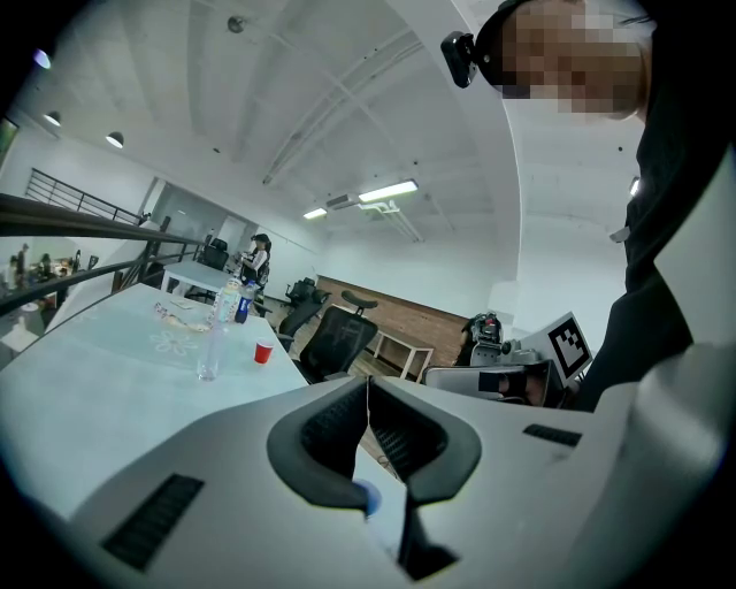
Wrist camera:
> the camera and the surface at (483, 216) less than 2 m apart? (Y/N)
N
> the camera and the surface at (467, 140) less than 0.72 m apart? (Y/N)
N
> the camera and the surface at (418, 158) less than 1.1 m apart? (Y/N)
N
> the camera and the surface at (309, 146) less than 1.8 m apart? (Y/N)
N
